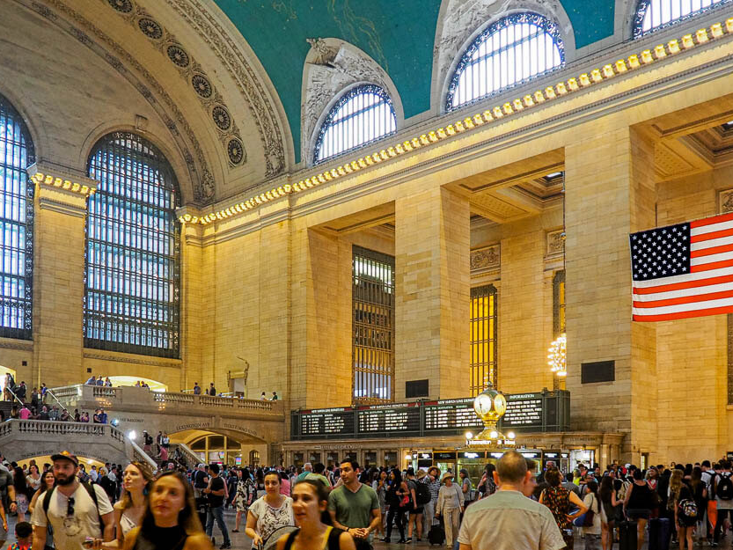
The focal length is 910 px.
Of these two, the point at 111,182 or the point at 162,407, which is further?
the point at 111,182

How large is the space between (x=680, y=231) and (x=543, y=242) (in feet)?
42.0

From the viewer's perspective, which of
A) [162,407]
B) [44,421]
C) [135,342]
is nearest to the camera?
[44,421]

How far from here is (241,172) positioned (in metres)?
36.3

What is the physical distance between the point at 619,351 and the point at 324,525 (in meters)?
19.4

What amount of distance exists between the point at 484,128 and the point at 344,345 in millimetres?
10604

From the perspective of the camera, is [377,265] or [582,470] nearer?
[582,470]

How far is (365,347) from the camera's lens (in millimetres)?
37437

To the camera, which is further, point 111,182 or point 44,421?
point 111,182

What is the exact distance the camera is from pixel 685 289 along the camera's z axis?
797 inches

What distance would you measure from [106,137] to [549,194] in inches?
690

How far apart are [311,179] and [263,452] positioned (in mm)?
9788

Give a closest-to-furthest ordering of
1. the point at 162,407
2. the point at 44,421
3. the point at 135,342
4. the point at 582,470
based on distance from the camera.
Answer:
1. the point at 582,470
2. the point at 44,421
3. the point at 162,407
4. the point at 135,342

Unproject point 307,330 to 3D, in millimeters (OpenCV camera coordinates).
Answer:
(-2092, 1967, 32155)

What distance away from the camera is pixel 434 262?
2777cm

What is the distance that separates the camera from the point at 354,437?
28.5 m

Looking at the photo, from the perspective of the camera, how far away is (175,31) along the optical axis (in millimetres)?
34090

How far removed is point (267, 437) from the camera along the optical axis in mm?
31373

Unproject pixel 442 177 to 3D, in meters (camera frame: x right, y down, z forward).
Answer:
(2.33, -3.01, 27.94)

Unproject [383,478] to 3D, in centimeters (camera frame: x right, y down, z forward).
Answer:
(34, 410, 1830)

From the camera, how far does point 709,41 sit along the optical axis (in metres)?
21.8

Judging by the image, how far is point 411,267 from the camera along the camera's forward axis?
28.6 m

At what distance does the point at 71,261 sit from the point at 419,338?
14.4 meters
